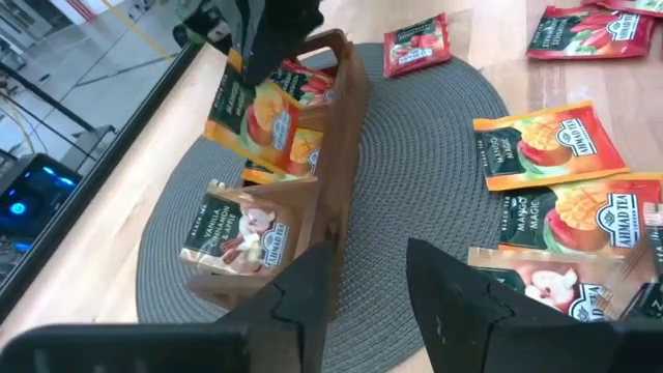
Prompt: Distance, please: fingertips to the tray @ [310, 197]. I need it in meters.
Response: 0.124 m

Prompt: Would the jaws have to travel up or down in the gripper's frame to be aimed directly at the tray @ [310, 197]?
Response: down

